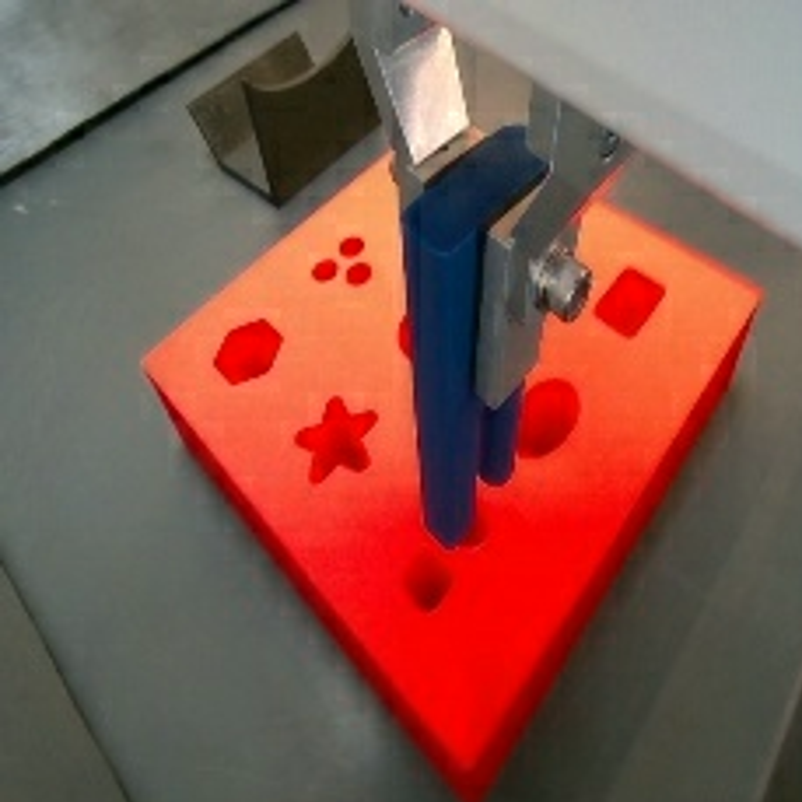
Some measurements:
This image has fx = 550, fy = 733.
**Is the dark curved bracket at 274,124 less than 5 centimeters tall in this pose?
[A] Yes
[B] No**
[B] No

